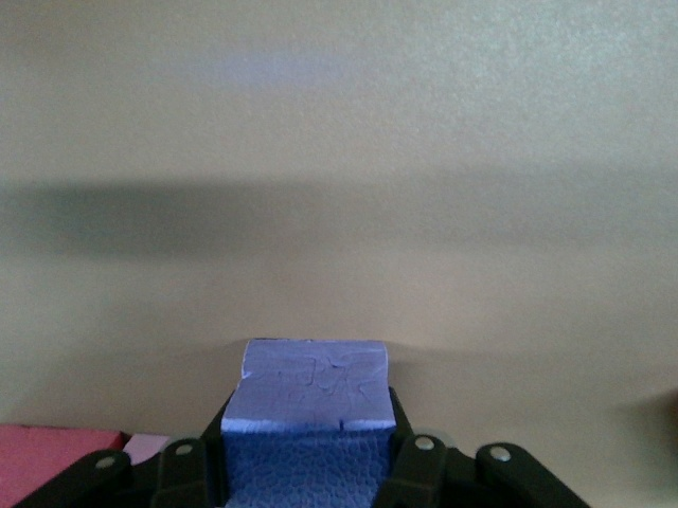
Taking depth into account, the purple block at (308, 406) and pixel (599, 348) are 12.9cm apart.
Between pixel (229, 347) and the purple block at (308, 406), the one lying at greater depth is pixel (229, 347).
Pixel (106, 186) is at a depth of 15.8cm.
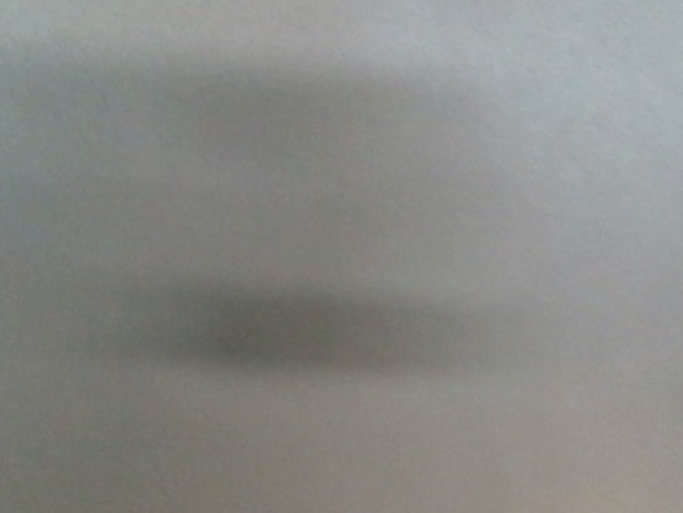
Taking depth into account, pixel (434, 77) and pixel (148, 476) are 23.1cm apart.
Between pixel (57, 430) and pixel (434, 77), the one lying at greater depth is pixel (57, 430).
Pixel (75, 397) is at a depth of 39.2cm.
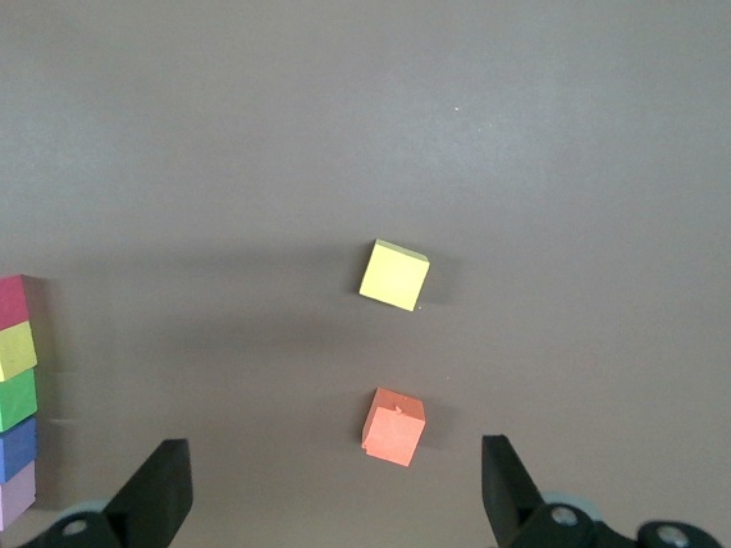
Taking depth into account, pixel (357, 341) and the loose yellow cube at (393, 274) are 12.0cm apart.
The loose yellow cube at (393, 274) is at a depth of 54.4cm.
